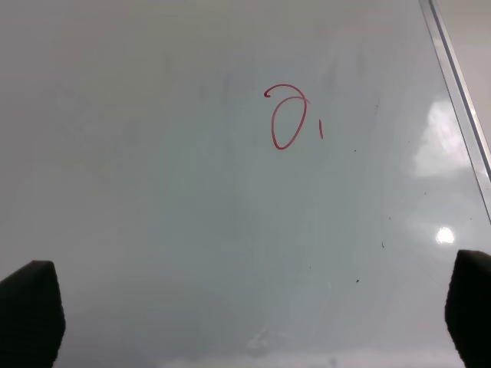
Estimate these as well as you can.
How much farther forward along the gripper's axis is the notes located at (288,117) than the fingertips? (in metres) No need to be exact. Around 0.35 metres forward.
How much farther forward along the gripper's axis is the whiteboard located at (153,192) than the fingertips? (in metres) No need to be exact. Around 0.29 metres forward.
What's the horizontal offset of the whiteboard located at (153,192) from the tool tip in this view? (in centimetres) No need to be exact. That's 9 centimetres left.
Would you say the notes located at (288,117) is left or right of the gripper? right
